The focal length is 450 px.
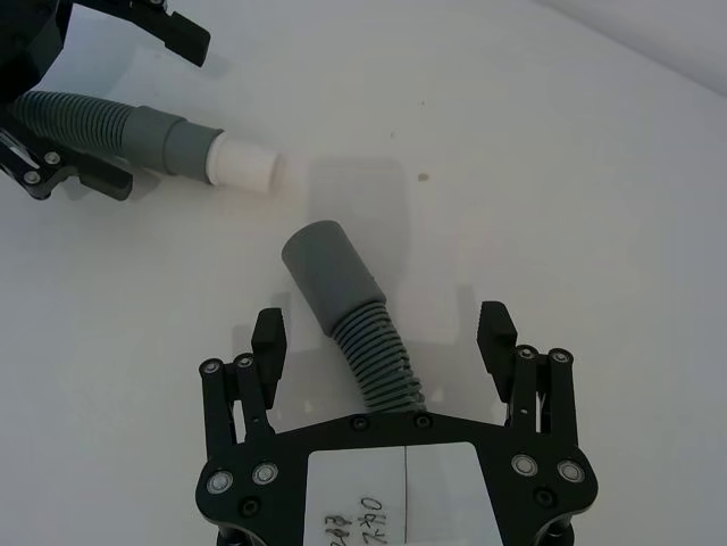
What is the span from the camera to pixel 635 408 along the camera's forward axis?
0.601 feet

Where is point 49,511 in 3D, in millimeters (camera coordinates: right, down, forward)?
(-118, 89, 166)

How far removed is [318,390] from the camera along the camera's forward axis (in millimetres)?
187

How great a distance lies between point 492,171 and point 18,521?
252 millimetres

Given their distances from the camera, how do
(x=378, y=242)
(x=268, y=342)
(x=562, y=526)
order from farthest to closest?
1. (x=378, y=242)
2. (x=268, y=342)
3. (x=562, y=526)

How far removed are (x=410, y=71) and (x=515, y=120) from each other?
6.5cm

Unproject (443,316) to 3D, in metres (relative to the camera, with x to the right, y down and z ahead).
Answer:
(0.035, 0.020, 0.202)

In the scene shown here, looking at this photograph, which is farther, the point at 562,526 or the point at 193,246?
the point at 193,246

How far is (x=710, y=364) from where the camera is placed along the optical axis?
191 mm

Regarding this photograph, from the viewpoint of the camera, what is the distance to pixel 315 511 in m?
0.09

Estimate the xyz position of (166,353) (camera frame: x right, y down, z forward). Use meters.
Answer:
(-0.085, 0.034, 0.190)

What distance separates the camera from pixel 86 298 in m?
0.20

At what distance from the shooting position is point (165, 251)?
207 millimetres

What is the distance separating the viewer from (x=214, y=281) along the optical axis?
8.01 inches

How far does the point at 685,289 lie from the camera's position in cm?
20.7

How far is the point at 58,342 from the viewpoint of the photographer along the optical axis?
0.19 metres

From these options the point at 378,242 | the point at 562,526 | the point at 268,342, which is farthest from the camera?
the point at 378,242

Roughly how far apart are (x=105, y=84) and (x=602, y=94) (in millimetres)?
278

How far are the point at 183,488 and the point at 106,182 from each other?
0.12 meters

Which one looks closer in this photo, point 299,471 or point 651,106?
point 299,471

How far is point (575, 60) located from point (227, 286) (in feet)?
0.78

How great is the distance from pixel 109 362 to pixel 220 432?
0.292 ft
